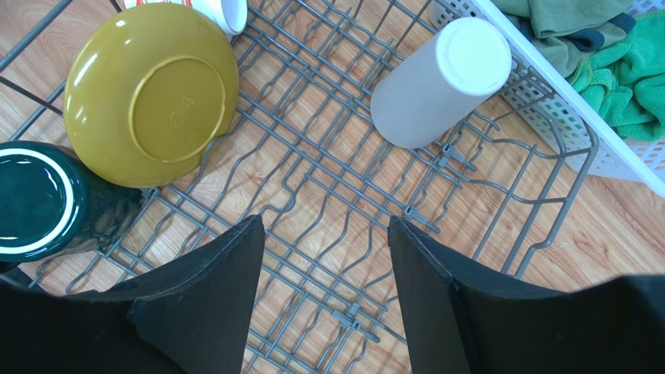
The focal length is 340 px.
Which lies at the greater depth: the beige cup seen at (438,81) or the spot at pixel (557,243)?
the spot at pixel (557,243)
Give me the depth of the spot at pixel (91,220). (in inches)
9.4 inches
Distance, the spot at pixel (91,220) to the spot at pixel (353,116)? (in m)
0.259 metres
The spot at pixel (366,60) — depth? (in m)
0.381 metres
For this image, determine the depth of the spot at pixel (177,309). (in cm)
6.6 centimetres
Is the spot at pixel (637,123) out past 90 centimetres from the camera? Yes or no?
no
